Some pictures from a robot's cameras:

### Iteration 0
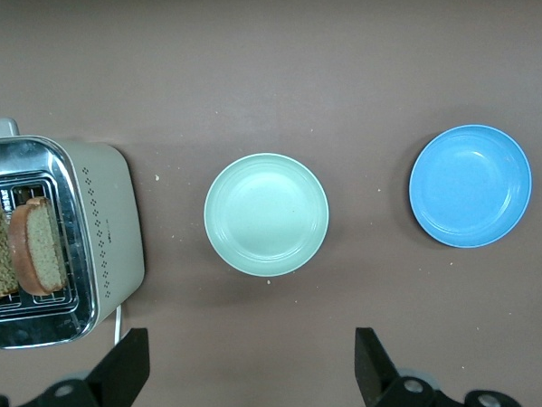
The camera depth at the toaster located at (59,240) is four hundred four millimetres.
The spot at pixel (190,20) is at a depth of five hundred fifty-three millimetres.
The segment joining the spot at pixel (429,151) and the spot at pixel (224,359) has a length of four hundred ninety-three millimetres.

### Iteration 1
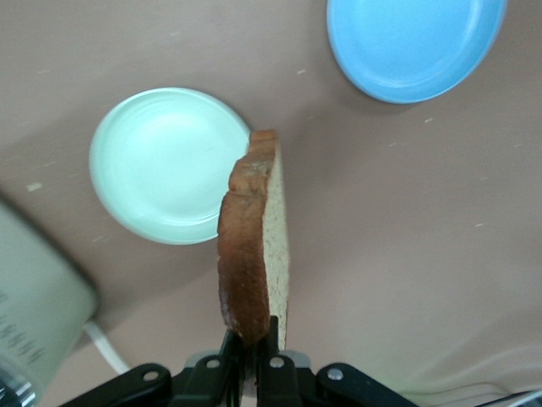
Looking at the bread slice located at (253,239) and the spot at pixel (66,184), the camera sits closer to the bread slice located at (253,239).
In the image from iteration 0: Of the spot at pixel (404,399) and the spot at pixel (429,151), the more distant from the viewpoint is the spot at pixel (429,151).
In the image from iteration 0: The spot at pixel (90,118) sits five hundred seventy millimetres from the camera.

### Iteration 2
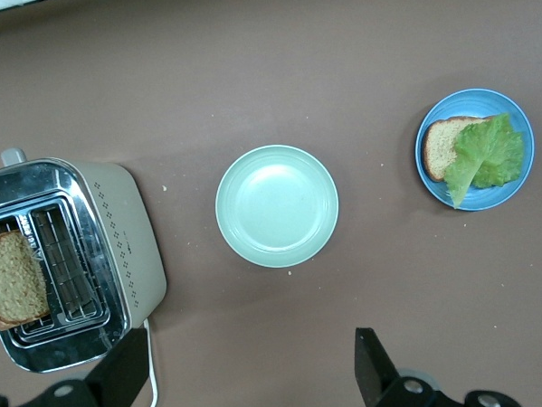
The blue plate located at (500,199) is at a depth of five hundred seventy-six millimetres.
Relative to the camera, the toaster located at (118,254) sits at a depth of four hundred thirty-five millimetres.
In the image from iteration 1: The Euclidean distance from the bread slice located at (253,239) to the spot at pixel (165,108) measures three hundred thirty-four millimetres.

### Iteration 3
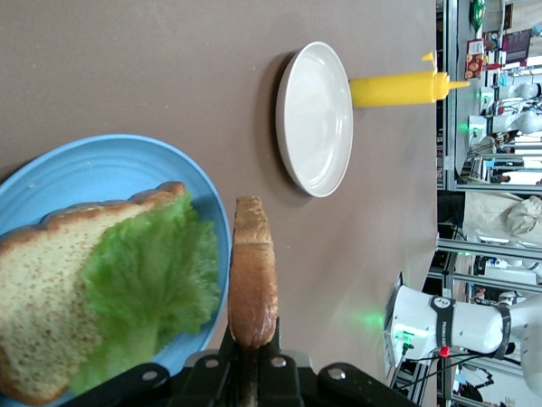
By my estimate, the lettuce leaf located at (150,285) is two hundred thirty-two millimetres from the camera.
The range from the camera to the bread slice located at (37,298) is one hundred ninety-three millimetres.
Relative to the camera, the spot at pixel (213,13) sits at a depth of three hundred twenty-three millimetres.
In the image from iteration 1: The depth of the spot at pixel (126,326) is five hundred sixty-two millimetres.
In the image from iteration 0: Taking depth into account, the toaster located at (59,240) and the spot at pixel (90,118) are two hundred fifty millimetres apart.
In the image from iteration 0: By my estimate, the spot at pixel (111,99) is five hundred sixty-six millimetres from the camera.
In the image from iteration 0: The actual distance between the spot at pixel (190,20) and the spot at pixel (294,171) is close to two hundred ninety-one millimetres.
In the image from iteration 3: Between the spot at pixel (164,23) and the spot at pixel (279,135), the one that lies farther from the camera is the spot at pixel (279,135).
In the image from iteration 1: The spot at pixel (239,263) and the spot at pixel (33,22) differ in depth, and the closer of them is the spot at pixel (239,263).
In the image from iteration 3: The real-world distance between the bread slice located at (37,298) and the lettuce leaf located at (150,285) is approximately sixty-three millimetres.
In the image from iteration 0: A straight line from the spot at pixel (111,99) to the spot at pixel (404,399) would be five hundred ninety-seven millimetres long.
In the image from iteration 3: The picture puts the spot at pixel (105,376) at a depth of two hundred three millimetres.
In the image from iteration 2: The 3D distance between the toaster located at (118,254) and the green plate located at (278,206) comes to two hundred fifty-seven millimetres.
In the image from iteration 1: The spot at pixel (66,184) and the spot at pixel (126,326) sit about two hundred forty-six millimetres from each other.
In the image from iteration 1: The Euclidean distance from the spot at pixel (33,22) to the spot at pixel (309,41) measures three hundred eleven millimetres.
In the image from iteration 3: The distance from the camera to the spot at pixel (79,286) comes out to two hundred eight millimetres.
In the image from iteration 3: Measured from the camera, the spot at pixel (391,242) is nine hundred eleven millimetres away.
